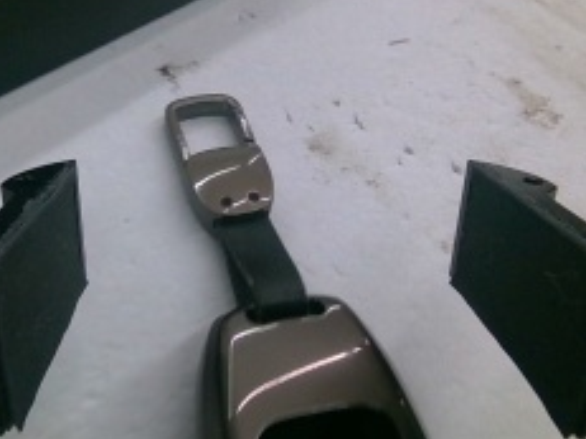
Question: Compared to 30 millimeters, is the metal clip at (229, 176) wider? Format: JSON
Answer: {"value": false}

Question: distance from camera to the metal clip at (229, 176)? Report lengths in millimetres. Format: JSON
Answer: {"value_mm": 135}

